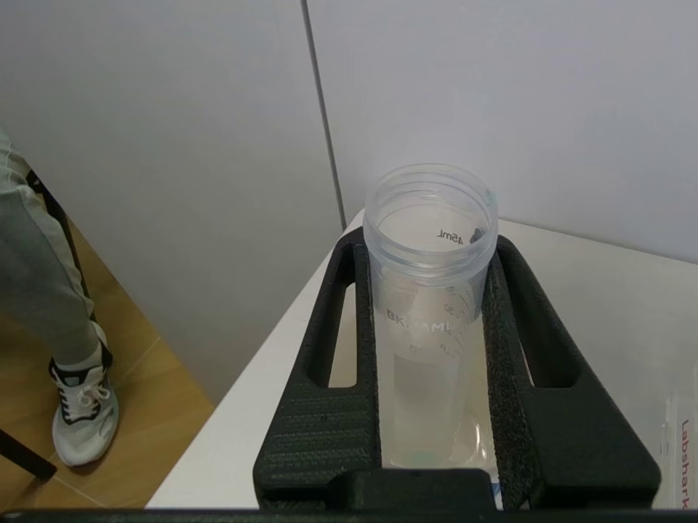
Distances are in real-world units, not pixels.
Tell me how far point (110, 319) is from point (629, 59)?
1.347 meters

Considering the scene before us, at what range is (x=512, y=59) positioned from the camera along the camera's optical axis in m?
0.233

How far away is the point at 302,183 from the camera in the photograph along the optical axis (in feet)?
1.299

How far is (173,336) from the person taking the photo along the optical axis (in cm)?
88.6

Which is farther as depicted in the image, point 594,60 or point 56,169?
point 56,169

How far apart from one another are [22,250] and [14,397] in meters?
0.564

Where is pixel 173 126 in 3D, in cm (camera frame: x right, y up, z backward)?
(-15.7, 12.2, -43.5)

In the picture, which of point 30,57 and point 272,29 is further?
point 30,57

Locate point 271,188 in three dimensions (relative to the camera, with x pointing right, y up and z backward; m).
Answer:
(-0.068, 0.066, -0.428)

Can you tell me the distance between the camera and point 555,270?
28.5 centimetres

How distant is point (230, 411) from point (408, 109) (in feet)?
0.657

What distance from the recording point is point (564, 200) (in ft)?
0.909

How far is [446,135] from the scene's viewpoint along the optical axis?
284mm

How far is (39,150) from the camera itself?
1.927ft

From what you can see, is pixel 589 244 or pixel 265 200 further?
pixel 265 200

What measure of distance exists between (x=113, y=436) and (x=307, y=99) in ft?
3.293

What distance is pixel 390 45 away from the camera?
262mm

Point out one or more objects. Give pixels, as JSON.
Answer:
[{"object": "empty clear test tube", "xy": [425, 327]}]
